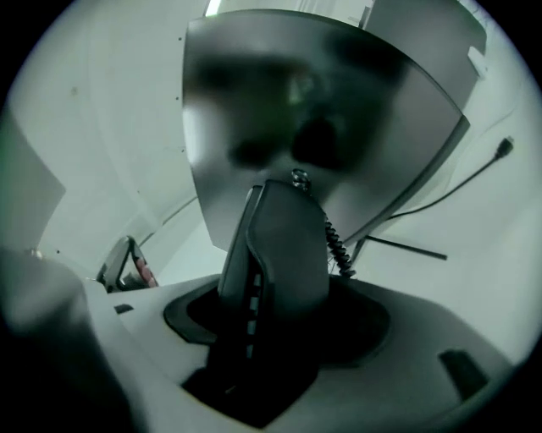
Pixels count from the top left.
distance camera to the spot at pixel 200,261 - 216.6 cm
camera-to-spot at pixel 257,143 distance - 15.9 cm
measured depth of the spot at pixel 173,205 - 269.6 cm
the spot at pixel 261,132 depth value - 14.7 cm
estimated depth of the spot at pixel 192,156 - 21.1 cm
